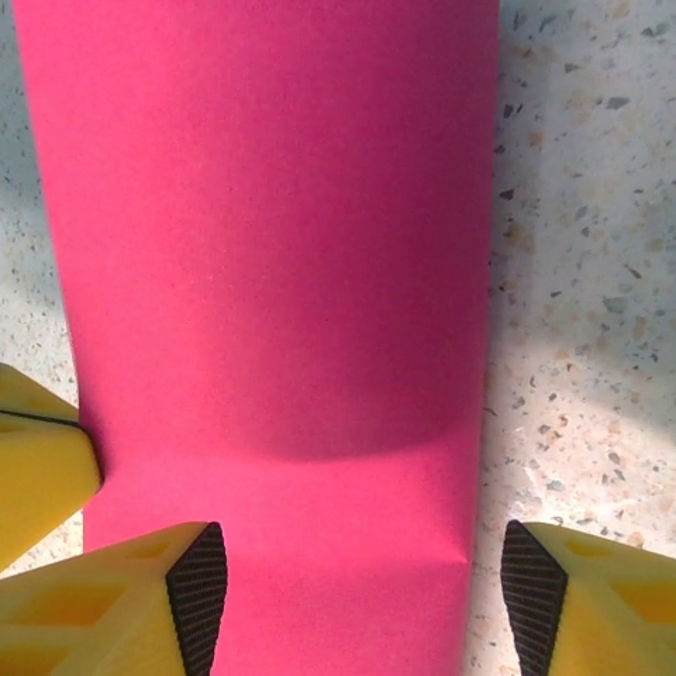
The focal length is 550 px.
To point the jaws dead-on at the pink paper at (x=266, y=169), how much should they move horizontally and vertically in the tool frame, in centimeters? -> Shift 1.7 cm left and 5.7 cm up.
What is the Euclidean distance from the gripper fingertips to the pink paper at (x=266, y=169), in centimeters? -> Distance from the fingertips to the pink paper: 6.8 cm.
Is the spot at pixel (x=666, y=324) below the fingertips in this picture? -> No.
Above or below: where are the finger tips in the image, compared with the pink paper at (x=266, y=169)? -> In the image, the finger tips are below the pink paper at (x=266, y=169).
